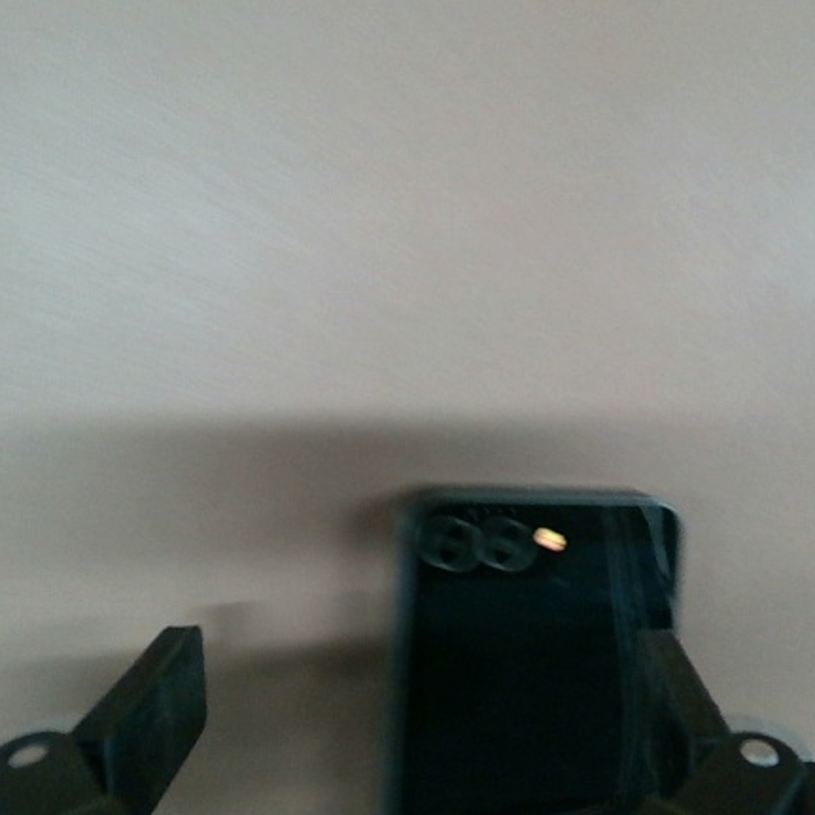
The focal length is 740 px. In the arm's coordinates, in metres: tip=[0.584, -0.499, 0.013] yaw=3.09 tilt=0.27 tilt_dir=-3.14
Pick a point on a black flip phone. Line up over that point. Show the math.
Black flip phone: at (528, 647)
Where the gripper would land: (421, 646)
Error right in the picture ≈ 0.023 m
Error up in the picture ≈ -0.001 m
Picture right, in the arm's axes = (cos(yaw), sin(yaw)) = (cos(3.09), sin(3.09)) = (-0.999, 0.052)
Picture up, in the arm's axes = (-sin(yaw), cos(yaw)) = (-0.052, -0.999)
Move = error right * picture right + error up * picture up = 0.023 * (-0.999, 0.052) + (-0.001) * (-0.052, -0.999) = (-0.023, 0.002) m
Target = tip + move = (0.584, -0.499) + (-0.023, 0.002) = (0.561, -0.497) m
Length of the move = sqrt((-0.023)^2 + 0.002^2) = 0.023 m
Lined up already (within 0.02 m)? 0.023 >= 0.02, so no
